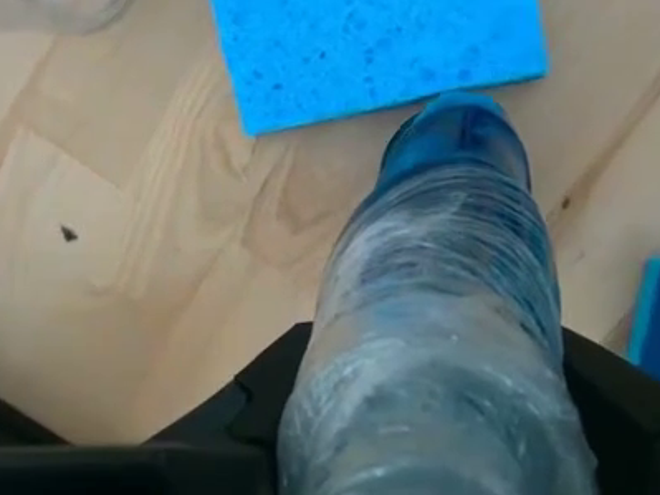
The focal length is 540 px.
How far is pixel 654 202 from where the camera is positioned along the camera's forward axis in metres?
0.185

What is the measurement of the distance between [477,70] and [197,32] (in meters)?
0.101

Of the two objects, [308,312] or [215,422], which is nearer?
[215,422]

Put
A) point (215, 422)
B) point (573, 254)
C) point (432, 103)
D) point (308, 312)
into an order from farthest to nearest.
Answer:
point (308, 312) → point (573, 254) → point (432, 103) → point (215, 422)

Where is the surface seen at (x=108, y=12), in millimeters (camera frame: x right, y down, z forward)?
(-81, -86, 198)

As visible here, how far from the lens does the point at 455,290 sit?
0.068 m

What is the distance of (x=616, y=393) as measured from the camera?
66 millimetres

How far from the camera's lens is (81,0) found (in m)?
0.199

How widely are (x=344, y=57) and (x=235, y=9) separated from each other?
3.9 cm

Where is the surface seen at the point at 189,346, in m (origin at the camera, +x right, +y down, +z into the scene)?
(-0.059, 0.042, 0.233)

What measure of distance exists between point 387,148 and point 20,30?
0.146m

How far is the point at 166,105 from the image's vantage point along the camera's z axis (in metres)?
0.205

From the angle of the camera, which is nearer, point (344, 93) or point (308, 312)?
point (344, 93)

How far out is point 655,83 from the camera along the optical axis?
0.174m

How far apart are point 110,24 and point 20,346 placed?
146 mm

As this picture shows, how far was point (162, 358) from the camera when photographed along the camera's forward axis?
23.7cm

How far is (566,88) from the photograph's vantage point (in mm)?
180
